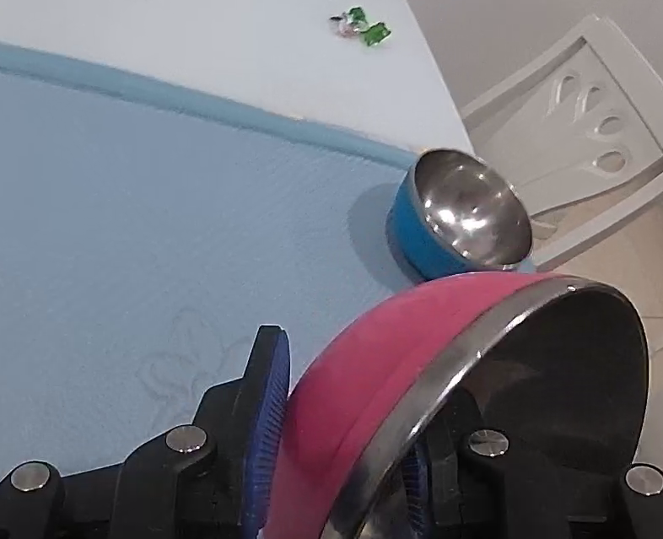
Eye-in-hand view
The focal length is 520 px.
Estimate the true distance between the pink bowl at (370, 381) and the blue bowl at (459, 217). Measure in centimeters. In the real scene, the pink bowl at (370, 381) and the blue bowl at (459, 217) are separated by 34.3 centimetres, point to point.
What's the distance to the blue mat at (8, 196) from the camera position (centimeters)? Relative to the camera, the blue mat at (8, 196) sits at a depth of 28.5 centimetres.
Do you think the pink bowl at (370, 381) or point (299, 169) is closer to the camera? Weighing the pink bowl at (370, 381) against point (299, 169) for camera distance, the nearer is the pink bowl at (370, 381).
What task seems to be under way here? Picking up or moving a bowl
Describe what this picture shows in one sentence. A black gripper holds a pink metal bowl over a table with a light blue mat, near a smaller blue bowl, some shiny green wrapped items and a white chair.
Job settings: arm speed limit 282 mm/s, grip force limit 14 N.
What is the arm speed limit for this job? The arm speed limit is 282 mm/s.
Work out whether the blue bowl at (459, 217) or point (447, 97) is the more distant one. Between the blue bowl at (459, 217) and point (447, 97), the object deeper in the scene is point (447, 97).
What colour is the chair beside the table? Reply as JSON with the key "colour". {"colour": "white"}
